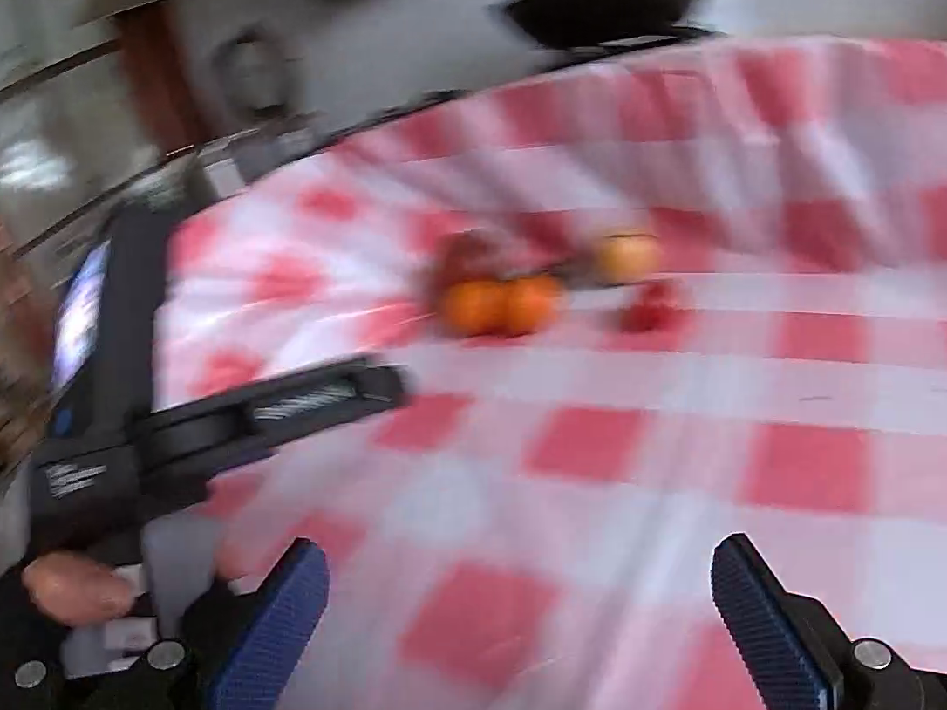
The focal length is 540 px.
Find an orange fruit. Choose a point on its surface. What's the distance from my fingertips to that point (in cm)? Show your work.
Where the fingertips would meet: at (521, 549), depth ≈ 12.9 cm
Orange fruit: at (473, 309), depth ≈ 39.9 cm
Forward = object depth − fingertip depth = 39.9 − 12.9 = 27.0 cm
Right of the fingertips ≈ -3.4 cm
Down from the fingertips ≈ -10.5 cm
Total distance = √(forward² + right² + down²) = √(27.0² + (-3.4)² + (-10.5)²) = 29.2 cm
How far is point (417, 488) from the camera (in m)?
0.283
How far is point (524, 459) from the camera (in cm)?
27.8
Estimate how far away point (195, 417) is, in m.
0.136
